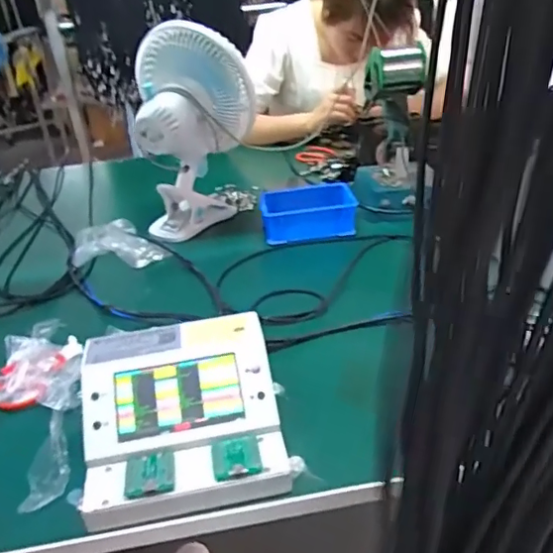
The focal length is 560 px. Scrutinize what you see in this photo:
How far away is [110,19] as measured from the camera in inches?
60.76

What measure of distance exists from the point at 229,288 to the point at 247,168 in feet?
1.654

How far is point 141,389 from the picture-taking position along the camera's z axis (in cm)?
51.0

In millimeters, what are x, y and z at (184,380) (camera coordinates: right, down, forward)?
(-84, 94, 513)

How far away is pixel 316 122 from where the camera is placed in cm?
120.7

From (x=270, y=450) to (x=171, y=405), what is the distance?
0.324 feet

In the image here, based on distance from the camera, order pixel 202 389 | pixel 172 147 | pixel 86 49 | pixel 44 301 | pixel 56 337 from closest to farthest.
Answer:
pixel 202 389 → pixel 56 337 → pixel 44 301 → pixel 172 147 → pixel 86 49

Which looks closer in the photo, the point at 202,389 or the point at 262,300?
the point at 202,389

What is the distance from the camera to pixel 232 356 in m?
0.522

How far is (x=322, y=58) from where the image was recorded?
1.261 metres

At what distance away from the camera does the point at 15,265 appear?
2.855ft

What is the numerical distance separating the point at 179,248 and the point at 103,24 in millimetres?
999

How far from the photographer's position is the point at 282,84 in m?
1.273

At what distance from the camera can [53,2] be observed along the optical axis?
5.161ft

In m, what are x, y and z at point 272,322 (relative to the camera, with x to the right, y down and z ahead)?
(-0.005, 0.057, 0.690)

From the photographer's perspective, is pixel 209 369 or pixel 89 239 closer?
pixel 209 369

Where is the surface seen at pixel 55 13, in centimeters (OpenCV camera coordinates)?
(-62.3, -74.0, 158.3)

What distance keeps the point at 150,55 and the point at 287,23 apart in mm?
436

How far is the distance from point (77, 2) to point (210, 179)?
0.740 metres

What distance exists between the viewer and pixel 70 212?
103.2 centimetres

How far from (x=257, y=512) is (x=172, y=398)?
0.407ft

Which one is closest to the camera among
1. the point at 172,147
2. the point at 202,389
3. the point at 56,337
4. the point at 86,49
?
the point at 202,389

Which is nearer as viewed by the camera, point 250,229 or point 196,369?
point 196,369
